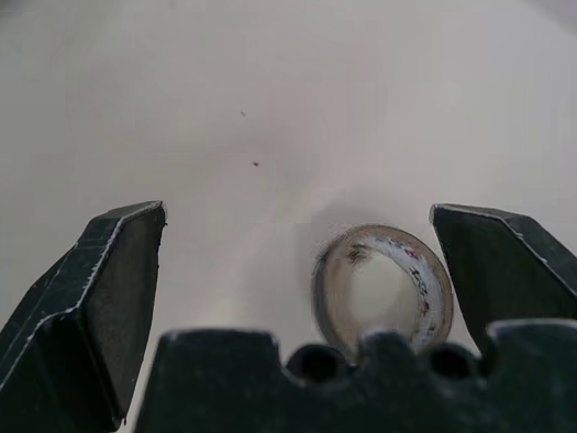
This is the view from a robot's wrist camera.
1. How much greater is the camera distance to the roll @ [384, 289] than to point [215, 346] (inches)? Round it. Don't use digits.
five inches
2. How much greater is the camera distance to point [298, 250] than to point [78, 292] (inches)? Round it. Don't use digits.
five inches
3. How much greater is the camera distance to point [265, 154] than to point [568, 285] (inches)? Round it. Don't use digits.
five inches
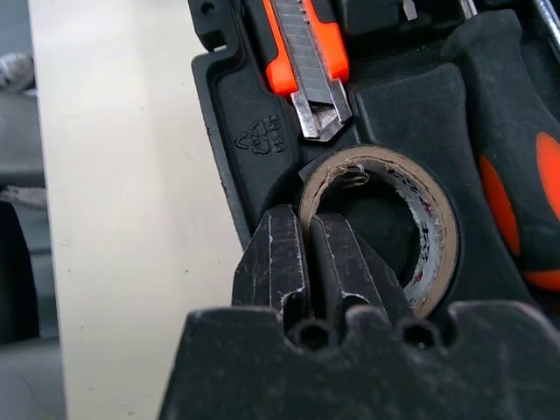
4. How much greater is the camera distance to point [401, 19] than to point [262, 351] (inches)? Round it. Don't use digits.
three inches
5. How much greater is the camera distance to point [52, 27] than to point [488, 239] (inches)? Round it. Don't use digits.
two inches
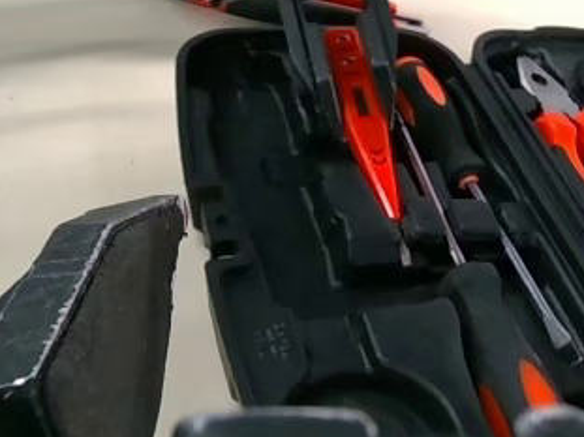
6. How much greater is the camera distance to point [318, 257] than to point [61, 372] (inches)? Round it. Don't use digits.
nine inches
